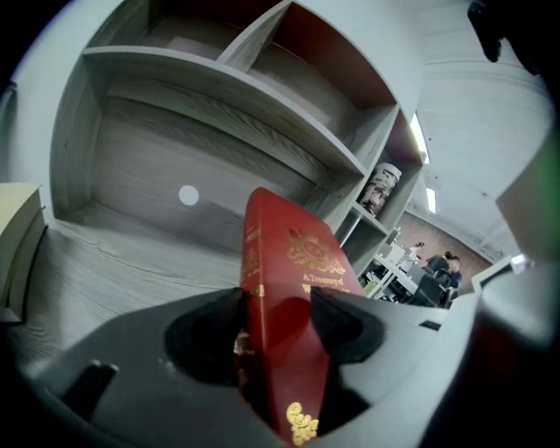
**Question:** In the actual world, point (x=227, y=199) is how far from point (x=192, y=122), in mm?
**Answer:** 190 millimetres

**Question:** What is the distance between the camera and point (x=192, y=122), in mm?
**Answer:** 205 millimetres

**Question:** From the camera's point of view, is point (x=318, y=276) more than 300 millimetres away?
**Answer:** no

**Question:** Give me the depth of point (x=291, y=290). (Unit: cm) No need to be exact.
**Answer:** 10 centimetres

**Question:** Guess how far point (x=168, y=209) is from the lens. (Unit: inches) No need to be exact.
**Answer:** 11 inches

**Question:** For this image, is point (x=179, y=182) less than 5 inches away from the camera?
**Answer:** no

